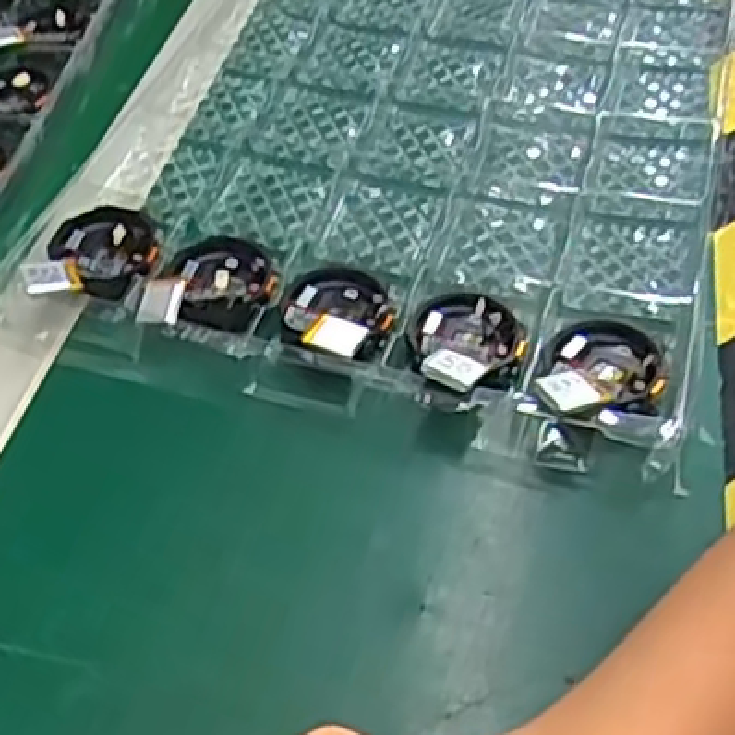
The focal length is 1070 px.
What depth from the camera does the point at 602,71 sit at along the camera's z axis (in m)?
0.61

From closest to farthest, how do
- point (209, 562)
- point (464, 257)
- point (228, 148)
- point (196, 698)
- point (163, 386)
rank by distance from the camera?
point (196, 698)
point (209, 562)
point (163, 386)
point (464, 257)
point (228, 148)

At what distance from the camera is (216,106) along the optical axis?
1.916 feet

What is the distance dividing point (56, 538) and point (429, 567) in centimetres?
14.0

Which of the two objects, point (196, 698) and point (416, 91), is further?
point (416, 91)

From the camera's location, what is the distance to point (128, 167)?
54.6 cm

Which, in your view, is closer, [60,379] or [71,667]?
[71,667]

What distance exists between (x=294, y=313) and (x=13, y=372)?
0.404ft

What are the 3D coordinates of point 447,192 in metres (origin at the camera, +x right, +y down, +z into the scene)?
(0.040, -0.087, 0.530)

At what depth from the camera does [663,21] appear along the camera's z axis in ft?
2.12

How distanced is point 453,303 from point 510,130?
143 mm

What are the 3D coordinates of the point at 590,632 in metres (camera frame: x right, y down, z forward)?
(0.078, 0.093, 0.378)

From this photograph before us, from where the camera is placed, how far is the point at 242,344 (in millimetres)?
439

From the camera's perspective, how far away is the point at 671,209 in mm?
512

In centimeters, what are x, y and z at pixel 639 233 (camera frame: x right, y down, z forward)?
(13.1, -6.4, 51.1)

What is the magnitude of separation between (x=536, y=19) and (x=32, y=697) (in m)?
0.48

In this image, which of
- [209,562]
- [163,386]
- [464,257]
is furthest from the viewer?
[464,257]

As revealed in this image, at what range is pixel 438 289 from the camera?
0.49m

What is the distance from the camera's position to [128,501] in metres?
0.41

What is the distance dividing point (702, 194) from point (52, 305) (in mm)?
315

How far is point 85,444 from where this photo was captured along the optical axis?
0.43 metres

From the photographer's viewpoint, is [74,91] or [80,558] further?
[74,91]

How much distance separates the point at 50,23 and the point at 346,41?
0.599 feet
